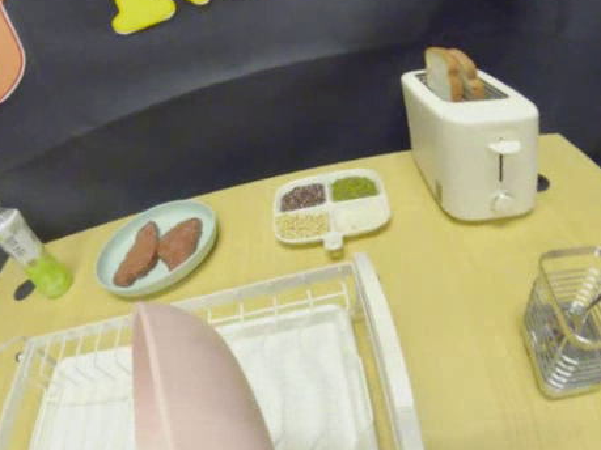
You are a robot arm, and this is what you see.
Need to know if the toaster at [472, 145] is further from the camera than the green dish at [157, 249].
no
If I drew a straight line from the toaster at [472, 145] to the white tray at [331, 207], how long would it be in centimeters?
roughly 23.7 centimeters
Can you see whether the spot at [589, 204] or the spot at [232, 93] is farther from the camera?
the spot at [232, 93]
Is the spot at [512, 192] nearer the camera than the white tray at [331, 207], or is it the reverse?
the spot at [512, 192]
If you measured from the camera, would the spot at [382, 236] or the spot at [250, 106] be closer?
the spot at [382, 236]
